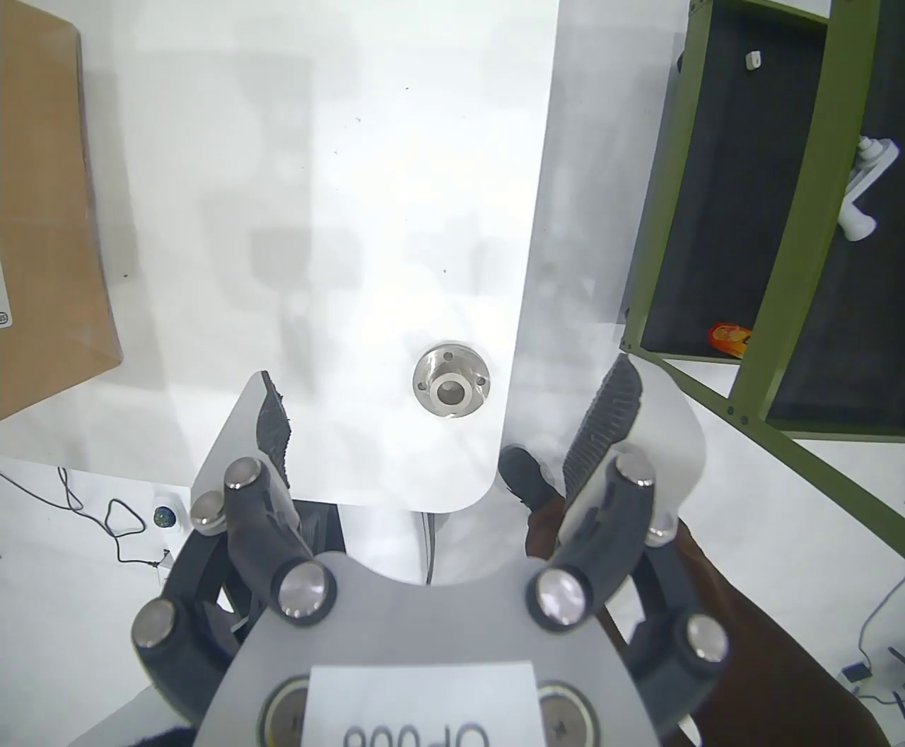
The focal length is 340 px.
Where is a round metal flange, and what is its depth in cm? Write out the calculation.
Position in the image: (450, 382)
Edge pixels: (424, 354), (477, 407)
Size in pixels = √((477 − 424)² + (407 − 354)²) = 75 px
Physical size ≈ 5.4 cm
Distance from the camera = focal length × physical size ÷ size in pixels = 340 × 5.4 ÷ 75 = 24.5 cm
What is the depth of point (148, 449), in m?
0.293
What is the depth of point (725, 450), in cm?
93.8
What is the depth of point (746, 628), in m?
0.464
